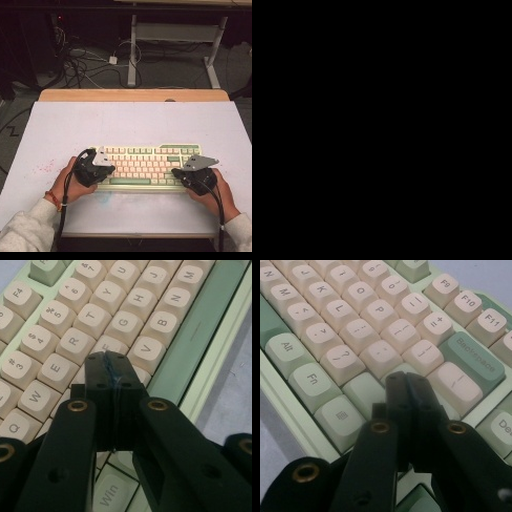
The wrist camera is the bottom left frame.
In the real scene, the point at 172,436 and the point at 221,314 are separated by four inches, point to point.
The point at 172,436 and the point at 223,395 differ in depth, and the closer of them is the point at 172,436.
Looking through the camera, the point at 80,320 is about five inches away.
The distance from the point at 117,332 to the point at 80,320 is one inch.
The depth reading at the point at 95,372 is four inches.
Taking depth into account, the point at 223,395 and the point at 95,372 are four inches apart.
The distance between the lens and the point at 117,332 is five inches.
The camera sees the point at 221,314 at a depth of six inches.
